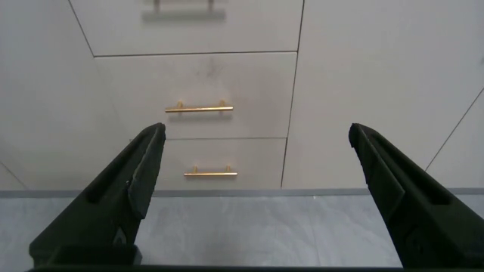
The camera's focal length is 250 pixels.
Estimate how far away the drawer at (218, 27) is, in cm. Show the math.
Physical size ≈ 40.4 cm
Edge pixels: (82, 27), (299, 27)
Size in the image = 299 - 82 = 217 px
Depth = focal length * physical size / size in the image = 250 * 40.4 / 217 = 46.5 cm
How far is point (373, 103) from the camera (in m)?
0.576
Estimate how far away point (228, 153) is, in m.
0.698
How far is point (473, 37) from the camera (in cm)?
46.6
